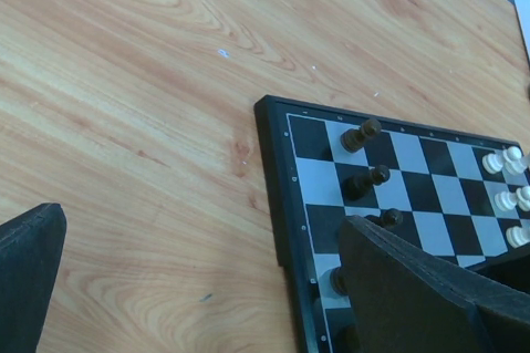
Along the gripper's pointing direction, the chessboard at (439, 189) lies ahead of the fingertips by 13.7cm.
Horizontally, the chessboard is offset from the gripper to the right.
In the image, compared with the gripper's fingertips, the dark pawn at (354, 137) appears higher.
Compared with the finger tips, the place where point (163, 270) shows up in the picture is lower.
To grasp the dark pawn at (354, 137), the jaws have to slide right.
